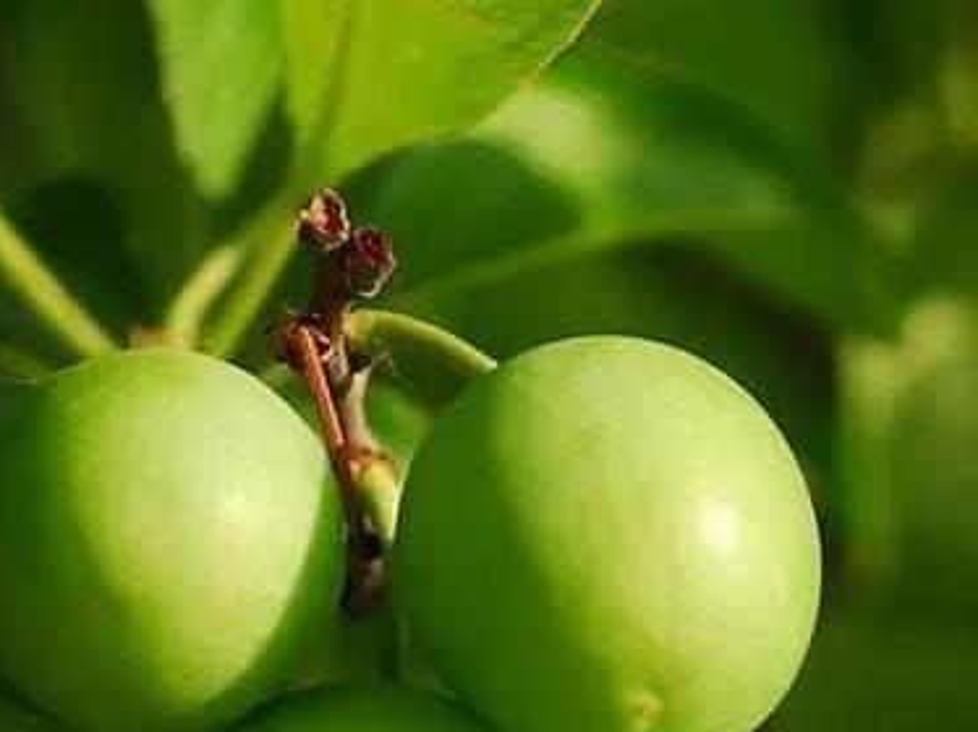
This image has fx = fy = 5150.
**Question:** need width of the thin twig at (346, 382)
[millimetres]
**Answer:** 4mm

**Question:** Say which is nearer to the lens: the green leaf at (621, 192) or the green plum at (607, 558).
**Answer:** The green plum

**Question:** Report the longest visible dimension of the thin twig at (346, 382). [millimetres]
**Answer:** 28mm

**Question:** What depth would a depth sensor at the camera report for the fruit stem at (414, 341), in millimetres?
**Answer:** 363mm

